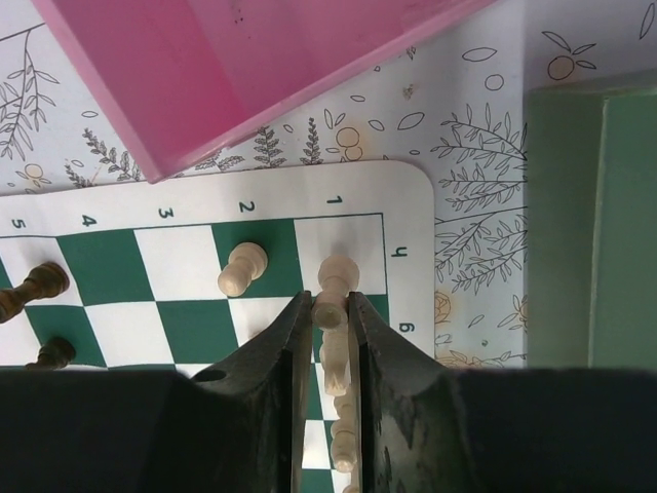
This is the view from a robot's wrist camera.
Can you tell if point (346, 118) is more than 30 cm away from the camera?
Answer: Nope
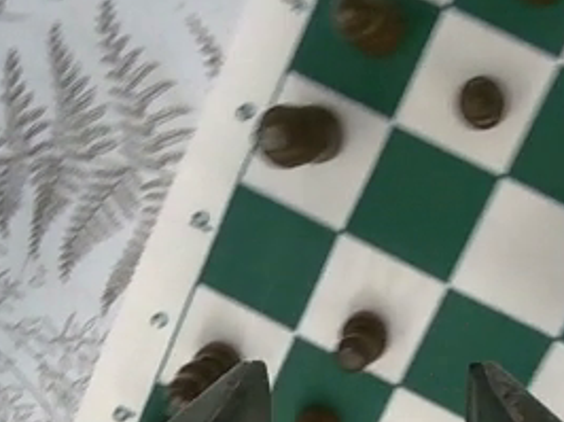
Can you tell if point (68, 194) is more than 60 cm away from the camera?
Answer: Nope
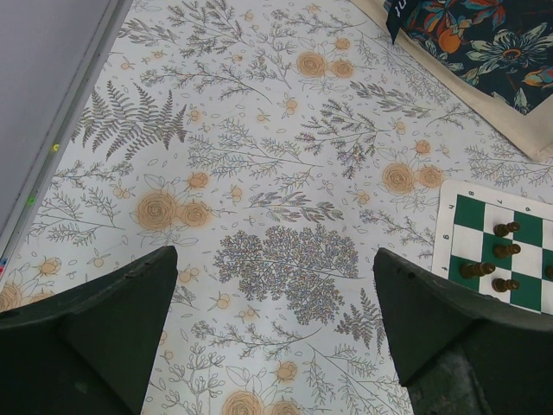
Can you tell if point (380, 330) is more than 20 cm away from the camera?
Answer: Yep
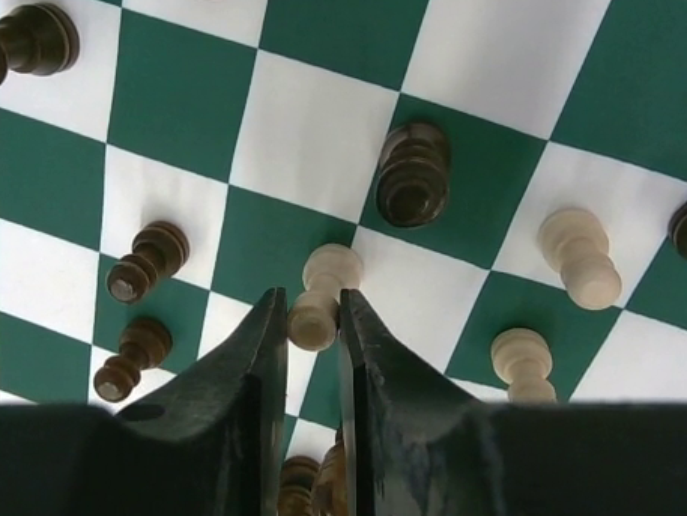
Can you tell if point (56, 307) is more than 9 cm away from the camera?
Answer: Yep
